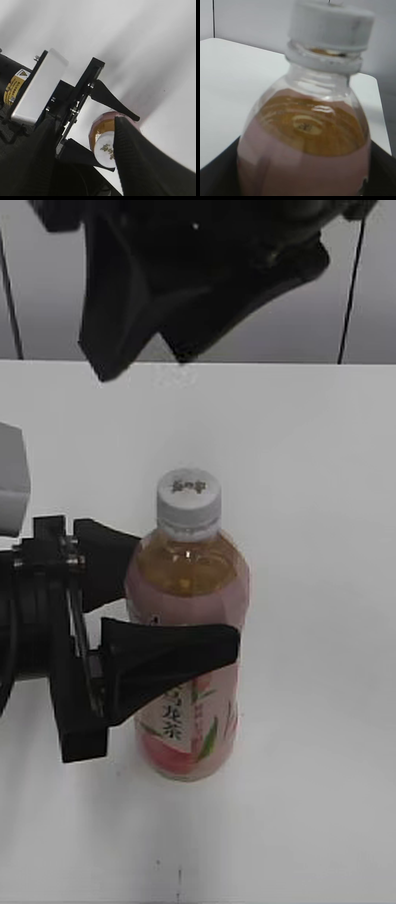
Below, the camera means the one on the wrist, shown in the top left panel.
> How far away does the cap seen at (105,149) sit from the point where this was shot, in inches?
7.1 in
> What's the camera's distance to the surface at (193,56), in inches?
14.9 in
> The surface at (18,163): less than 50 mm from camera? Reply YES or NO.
NO
